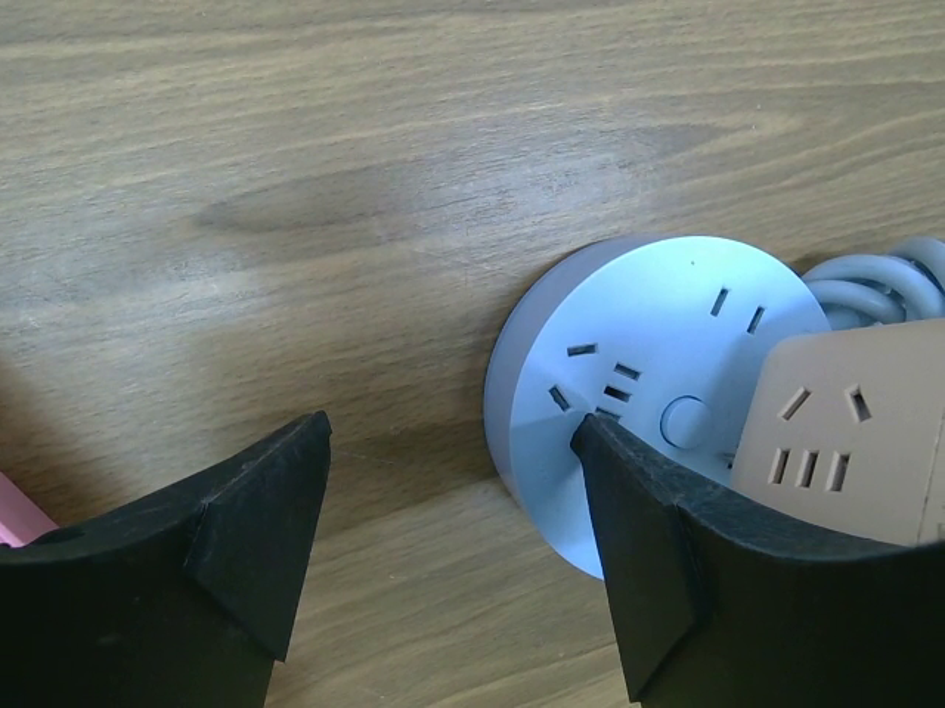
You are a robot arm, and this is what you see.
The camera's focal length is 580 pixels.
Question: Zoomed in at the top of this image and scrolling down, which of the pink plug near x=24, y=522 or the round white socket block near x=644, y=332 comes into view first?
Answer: The round white socket block.

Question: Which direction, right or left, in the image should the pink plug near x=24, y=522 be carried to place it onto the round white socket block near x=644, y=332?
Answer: Right.

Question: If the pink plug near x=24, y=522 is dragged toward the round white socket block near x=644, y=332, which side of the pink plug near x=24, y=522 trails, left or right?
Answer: Left.

